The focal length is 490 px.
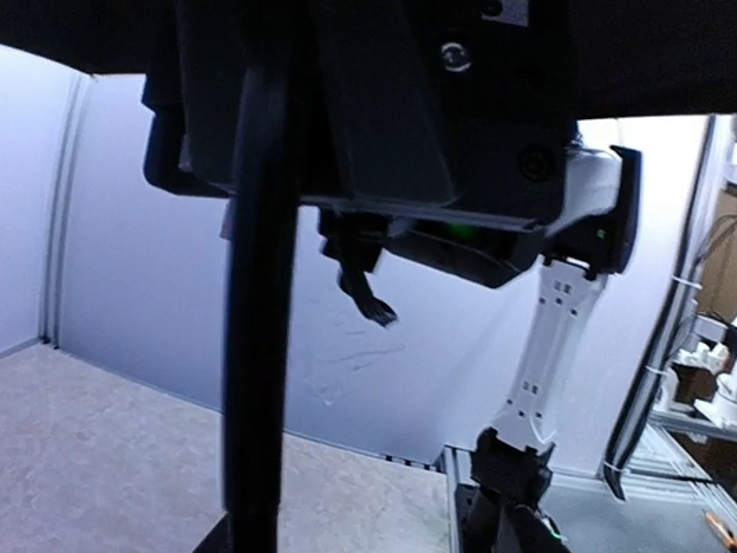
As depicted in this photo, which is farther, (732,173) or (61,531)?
(732,173)

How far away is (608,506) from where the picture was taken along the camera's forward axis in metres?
0.630

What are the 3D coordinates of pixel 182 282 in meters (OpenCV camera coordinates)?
(-0.297, 0.008, 0.743)

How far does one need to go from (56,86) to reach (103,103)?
0.090 metres

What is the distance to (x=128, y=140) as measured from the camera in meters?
0.712

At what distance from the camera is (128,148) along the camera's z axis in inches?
28.15

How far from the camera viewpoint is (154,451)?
54.3 centimetres

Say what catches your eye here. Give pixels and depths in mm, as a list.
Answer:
- thin black shaft (259,373): 55 mm
- table (65,470): 446 mm

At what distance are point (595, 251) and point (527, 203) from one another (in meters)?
0.383

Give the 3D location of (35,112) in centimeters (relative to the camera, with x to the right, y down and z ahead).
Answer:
(-52.4, -26.1, 61.9)

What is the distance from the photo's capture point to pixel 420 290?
708 millimetres

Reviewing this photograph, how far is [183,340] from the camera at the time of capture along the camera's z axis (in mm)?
760

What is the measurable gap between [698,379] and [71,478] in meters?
1.526

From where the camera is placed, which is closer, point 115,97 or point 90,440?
point 90,440

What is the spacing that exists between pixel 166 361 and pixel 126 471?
30.2cm

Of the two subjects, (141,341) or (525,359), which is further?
(141,341)

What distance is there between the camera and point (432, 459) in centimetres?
75.5

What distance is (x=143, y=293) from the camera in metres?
0.754
